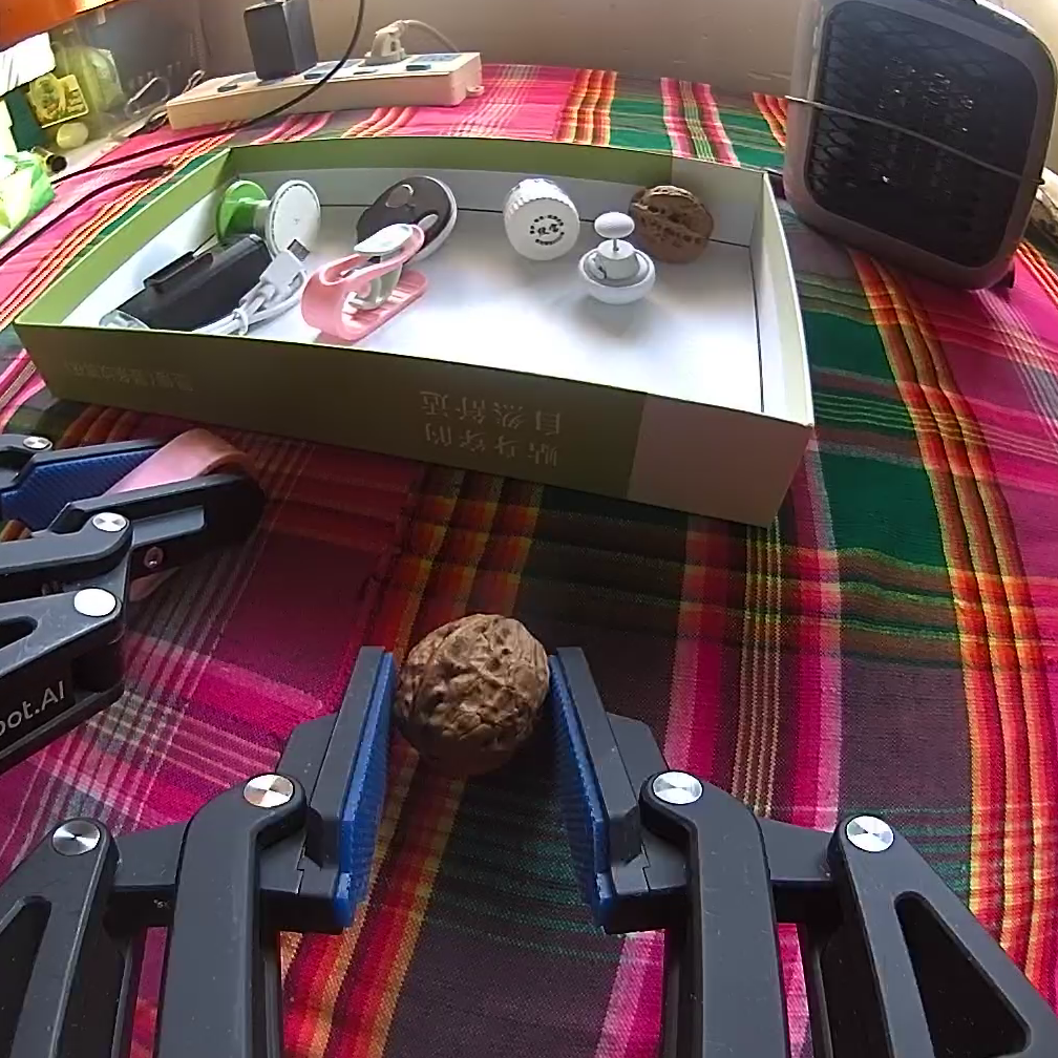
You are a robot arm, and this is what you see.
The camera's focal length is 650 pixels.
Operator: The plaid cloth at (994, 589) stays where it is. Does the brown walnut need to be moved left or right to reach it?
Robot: right
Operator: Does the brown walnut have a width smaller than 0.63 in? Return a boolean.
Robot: false
